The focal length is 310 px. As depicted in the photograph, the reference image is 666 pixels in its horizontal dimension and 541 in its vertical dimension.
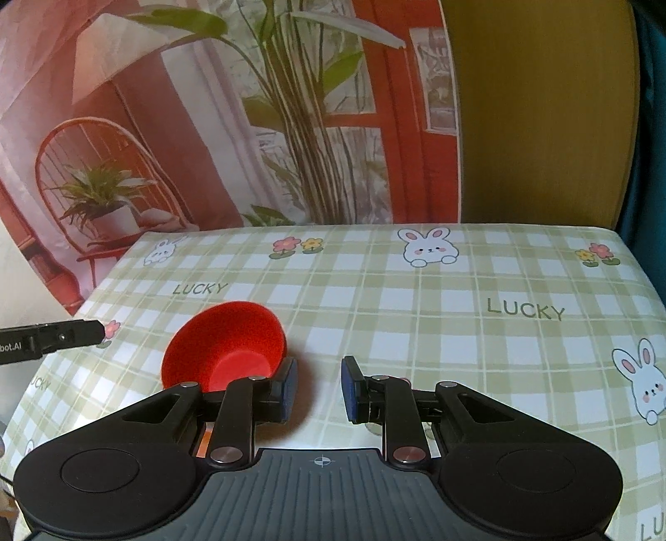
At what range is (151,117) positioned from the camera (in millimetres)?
406

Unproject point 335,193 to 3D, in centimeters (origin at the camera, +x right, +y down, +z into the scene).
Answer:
(2.4, -16.0, 48.6)

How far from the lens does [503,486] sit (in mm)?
42

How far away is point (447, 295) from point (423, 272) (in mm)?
45

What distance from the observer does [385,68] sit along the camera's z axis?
1.033ft

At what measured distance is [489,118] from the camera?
33.1 cm

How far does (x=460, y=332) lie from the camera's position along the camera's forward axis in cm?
28.4

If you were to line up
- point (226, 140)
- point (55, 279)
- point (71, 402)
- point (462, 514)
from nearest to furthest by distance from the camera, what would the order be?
point (462, 514), point (71, 402), point (226, 140), point (55, 279)

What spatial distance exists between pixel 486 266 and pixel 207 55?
1.533 ft

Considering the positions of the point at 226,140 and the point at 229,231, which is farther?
the point at 229,231

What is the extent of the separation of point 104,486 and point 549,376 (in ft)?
1.016

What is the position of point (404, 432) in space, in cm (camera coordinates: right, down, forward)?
(1.9, 3.2, 6.6)

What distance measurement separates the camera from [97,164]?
48.0 centimetres

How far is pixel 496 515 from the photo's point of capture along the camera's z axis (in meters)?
0.036

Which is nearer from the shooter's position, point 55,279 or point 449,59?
point 449,59

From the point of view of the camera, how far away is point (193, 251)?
0.507 m

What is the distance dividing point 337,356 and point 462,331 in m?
0.125

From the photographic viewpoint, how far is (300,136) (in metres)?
0.417

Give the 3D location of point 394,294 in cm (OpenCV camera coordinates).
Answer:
(8.2, 0.2, 34.0)

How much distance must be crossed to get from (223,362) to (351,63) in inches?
15.21

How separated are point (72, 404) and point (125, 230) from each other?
0.469m

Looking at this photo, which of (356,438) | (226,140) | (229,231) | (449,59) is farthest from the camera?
(229,231)

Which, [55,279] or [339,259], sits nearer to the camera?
[339,259]
